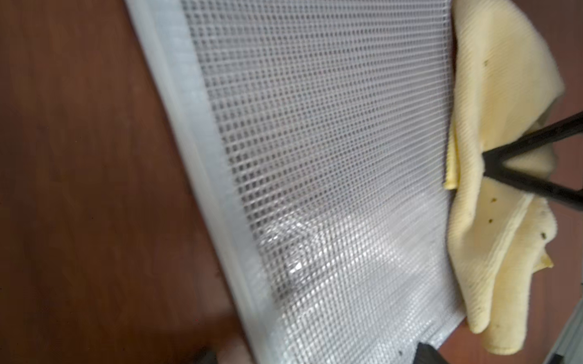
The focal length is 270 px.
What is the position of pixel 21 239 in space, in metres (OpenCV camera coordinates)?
(-0.065, 0.013, 0.073)

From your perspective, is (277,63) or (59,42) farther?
(277,63)

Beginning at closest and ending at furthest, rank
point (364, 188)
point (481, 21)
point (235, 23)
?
point (235, 23)
point (364, 188)
point (481, 21)

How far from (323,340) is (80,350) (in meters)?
0.087

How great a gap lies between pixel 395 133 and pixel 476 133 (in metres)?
0.068

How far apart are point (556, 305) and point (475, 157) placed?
34.4cm

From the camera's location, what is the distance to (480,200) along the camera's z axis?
0.172 meters

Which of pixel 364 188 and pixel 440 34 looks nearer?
pixel 364 188

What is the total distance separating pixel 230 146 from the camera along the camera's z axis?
0.098 m

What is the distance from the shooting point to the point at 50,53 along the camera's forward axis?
0.248ft

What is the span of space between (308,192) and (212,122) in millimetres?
44

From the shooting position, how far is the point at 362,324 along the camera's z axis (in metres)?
0.134

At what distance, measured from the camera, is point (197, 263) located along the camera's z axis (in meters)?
0.094

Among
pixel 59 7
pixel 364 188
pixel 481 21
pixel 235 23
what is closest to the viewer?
pixel 59 7

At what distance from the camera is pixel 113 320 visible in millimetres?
83

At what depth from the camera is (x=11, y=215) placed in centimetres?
7.3

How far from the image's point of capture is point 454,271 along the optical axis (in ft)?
0.587

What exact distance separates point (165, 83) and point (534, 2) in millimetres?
335

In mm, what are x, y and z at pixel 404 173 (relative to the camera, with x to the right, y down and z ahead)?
(62, -4, 145)

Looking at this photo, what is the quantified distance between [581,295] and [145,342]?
667 mm

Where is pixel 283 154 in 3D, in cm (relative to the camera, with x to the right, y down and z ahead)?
(-0.3, -1.0, 10.8)

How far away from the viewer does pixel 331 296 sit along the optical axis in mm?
123
